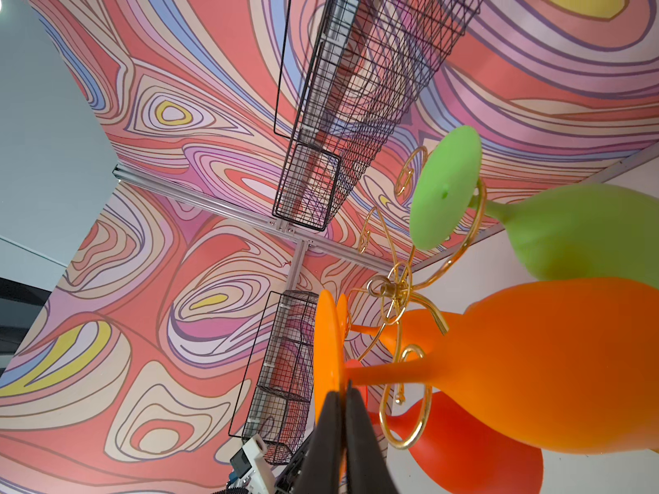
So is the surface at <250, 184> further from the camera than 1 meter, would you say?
No

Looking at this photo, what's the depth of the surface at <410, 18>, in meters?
~0.344 meters

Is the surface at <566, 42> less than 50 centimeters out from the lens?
Yes

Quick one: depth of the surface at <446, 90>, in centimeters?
~40.8 centimeters

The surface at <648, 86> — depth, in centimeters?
~32.6 centimeters

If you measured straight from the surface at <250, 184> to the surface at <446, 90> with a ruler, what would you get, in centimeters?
~53.6 centimeters

